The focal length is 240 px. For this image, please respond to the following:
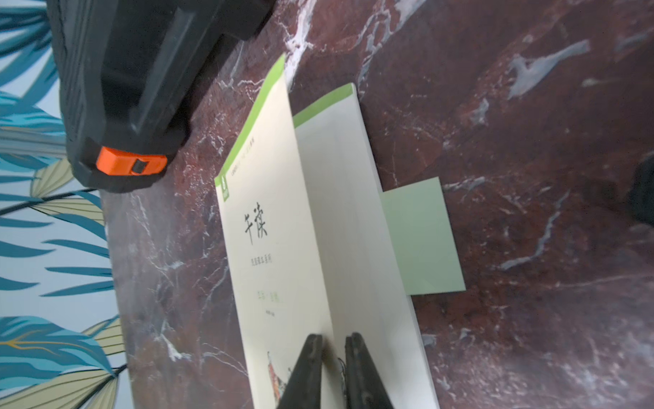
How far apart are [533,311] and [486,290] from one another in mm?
17

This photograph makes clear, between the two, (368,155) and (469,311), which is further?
(368,155)

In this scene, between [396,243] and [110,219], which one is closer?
[396,243]

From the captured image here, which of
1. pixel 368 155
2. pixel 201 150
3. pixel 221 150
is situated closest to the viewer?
pixel 368 155

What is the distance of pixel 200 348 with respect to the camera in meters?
0.27

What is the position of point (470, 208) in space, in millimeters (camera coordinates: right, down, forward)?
(66, 2, 109)

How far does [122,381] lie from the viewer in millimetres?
478

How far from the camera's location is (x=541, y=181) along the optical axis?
0.308 feet

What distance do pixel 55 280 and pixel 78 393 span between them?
0.652ft

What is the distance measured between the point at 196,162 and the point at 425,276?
0.814ft

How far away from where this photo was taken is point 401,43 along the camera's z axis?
0.410 feet

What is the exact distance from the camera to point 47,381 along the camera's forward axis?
1.358 ft

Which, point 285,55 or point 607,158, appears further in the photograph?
point 285,55

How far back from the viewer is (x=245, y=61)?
8.02 inches

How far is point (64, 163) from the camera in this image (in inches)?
21.96

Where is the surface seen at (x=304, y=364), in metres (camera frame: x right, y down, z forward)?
(-0.007, 0.047, 0.076)

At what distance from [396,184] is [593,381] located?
10.4 centimetres

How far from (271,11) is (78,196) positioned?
641 mm

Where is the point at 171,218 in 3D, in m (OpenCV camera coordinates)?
(-0.194, 0.016, 0.305)

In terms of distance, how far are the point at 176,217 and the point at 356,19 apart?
0.28 metres

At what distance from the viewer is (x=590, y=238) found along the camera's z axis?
8.6 cm

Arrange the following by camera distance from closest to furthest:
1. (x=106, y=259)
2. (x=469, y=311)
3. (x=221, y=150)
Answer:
(x=469, y=311) → (x=221, y=150) → (x=106, y=259)

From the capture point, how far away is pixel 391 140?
0.427ft
